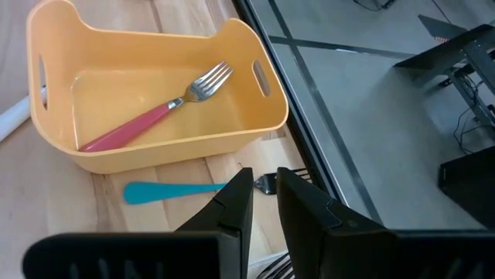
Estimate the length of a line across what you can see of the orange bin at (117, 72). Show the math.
Physical size ~ 20.2 cm
Edge pixels: (29, 86), (281, 86)
Apparent size = 281 - 29 = 252 px
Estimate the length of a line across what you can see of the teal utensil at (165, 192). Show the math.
Physical size ~ 7.4 cm
Edge pixels: (124, 192), (204, 192)
Apparent size = 204 - 124 = 80 px
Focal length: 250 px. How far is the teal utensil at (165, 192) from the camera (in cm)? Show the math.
Distance = focal length * physical size / apparent size = 250 * 7.4 / 80 = 23.1 cm
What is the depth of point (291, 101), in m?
0.35
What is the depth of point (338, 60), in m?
2.08
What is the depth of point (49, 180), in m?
0.21
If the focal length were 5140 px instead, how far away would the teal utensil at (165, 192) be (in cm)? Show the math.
Distance = focal length * physical size / apparent size = 5140 * 7.4 / 80 = 475.4 cm
